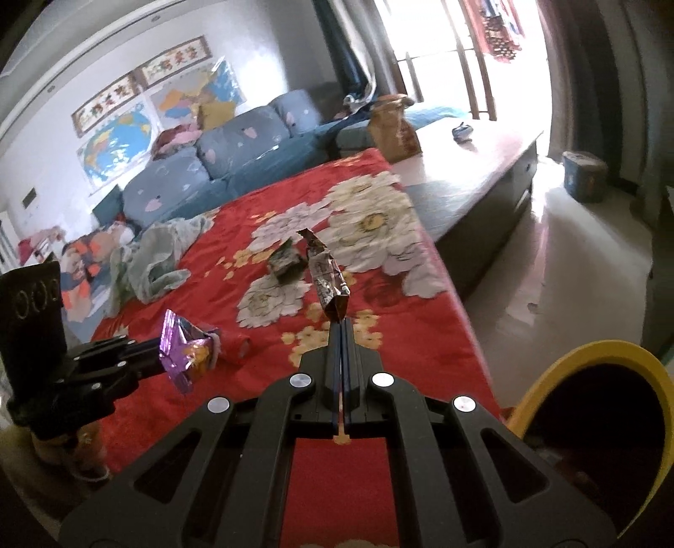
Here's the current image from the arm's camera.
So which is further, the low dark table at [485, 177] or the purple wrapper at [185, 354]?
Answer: The low dark table
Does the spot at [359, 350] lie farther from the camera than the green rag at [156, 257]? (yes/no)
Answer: No
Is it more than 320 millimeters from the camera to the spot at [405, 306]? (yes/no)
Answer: No
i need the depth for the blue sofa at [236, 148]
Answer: Roughly 225.4 centimeters
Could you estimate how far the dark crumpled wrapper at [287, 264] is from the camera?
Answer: Roughly 33.1 centimeters
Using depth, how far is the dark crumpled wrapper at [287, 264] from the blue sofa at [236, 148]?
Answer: Roughly 245.0 centimeters
